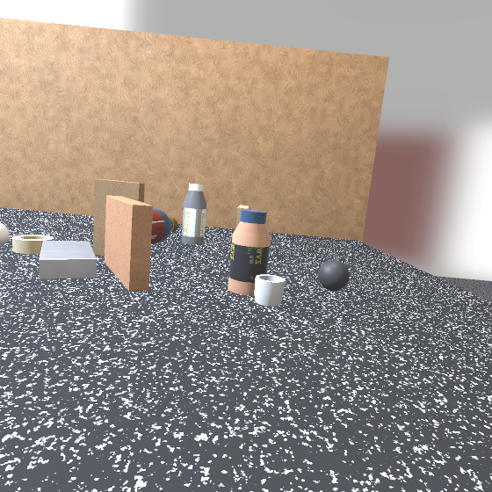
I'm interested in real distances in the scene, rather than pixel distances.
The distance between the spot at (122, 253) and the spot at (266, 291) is 0.168 meters.
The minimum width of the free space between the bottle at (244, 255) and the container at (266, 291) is 0.008 meters.
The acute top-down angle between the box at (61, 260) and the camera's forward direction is 28°.
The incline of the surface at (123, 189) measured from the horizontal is 90°.
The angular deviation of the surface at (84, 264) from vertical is 1°.
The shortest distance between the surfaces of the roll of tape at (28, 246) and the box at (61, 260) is 0.024 meters.
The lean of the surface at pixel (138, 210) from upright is 1°.
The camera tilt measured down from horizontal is 9°.
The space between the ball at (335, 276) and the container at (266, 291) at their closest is 0.078 meters.
